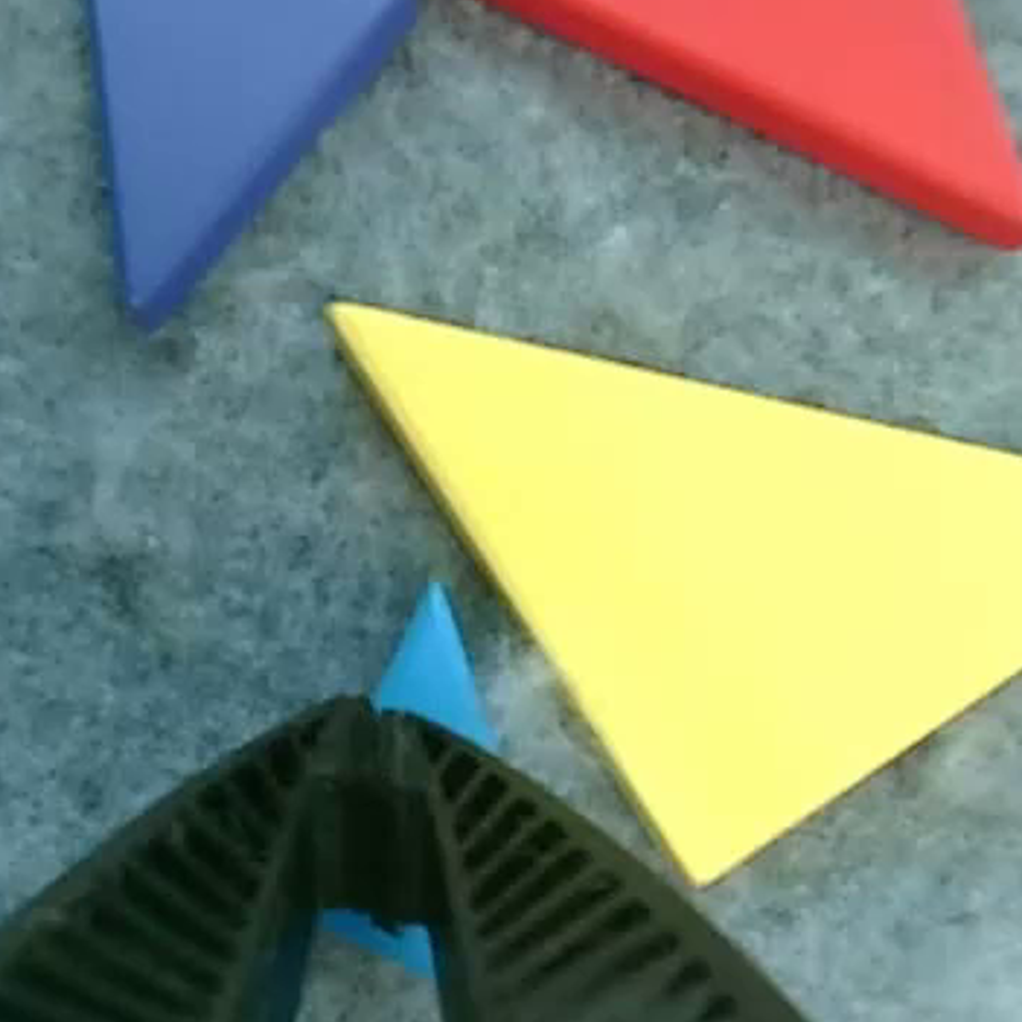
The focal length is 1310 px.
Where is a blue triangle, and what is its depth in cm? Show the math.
Pixel: (243, 16)
Endpoints: (98, 61), (404, 28)
Size in the image = √((404 − 98)² + (61 − 28)²) = 308 px
Actual size ≈ 3.2 cm
Depth = focal length × actual size ÷ size in the image = 1310 × 3.2 ÷ 308 = 13.6 cm
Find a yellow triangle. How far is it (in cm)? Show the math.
Pixel: (767, 589)
Endpoints: (680, 859), (785, 402)
Size in the image = √((785 − 680)² + (859 − 402)²) = 469 px
Actual size ≈ 4.7 cm
Depth = focal length × actual size ÷ size in the image = 1310 × 4.7 ÷ 469 = 13.1 cm
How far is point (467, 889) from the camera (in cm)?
9.9
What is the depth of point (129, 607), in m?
0.136
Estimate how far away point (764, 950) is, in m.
0.134
